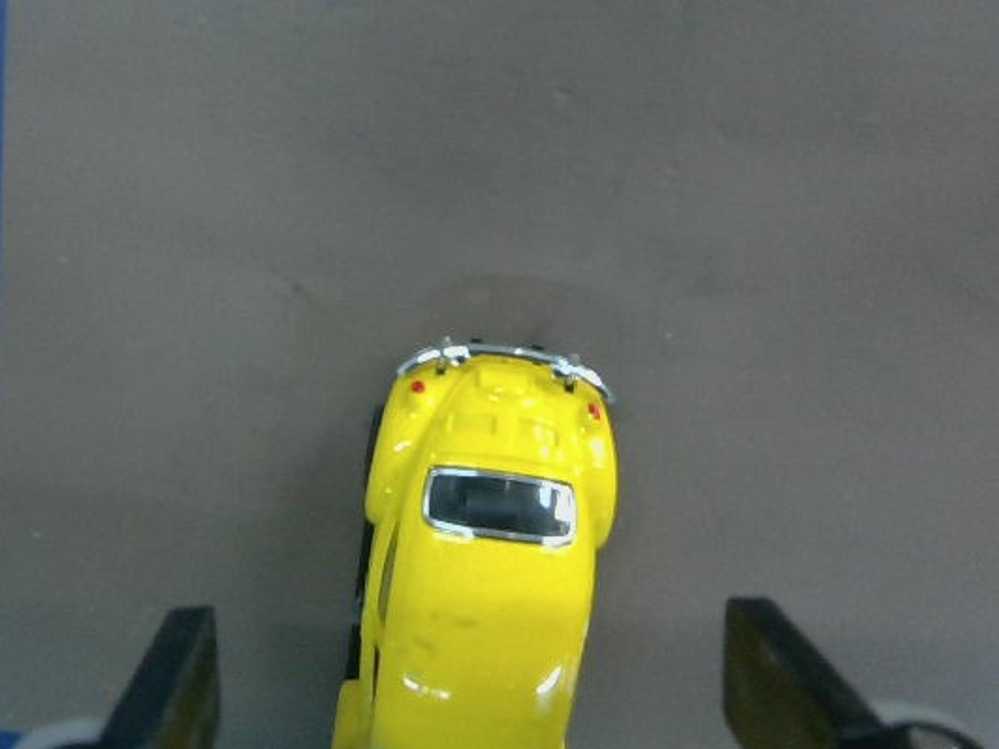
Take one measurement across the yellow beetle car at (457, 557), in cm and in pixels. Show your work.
Real span ≈ 4.1 cm
Endpoints: (366, 546), (595, 576)
Apparent span = √((595 - 366)² + (576 - 546)²) = 231 px
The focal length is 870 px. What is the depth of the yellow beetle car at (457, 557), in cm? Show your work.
Distance from the camera = focal length × real span / apparent span = 870 × 4.1 / 231 = 15.4 cm
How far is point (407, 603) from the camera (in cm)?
14.6
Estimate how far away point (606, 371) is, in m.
0.177
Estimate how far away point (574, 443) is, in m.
0.158
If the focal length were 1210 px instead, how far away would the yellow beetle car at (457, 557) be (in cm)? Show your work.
Distance from the camera = focal length × real span / apparent span = 1210 × 4.1 / 231 = 21.5 cm
